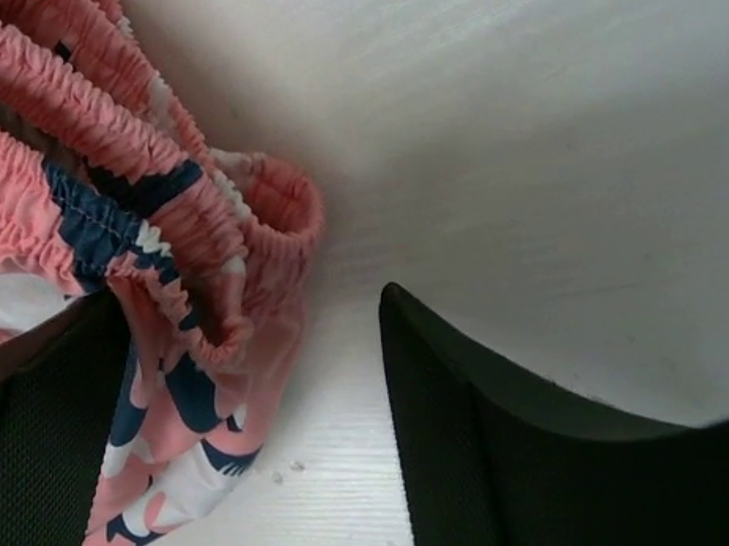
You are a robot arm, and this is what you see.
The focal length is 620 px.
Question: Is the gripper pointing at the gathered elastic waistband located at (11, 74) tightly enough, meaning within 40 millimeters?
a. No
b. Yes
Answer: a

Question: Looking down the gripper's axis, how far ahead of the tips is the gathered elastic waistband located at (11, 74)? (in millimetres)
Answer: 9 millimeters

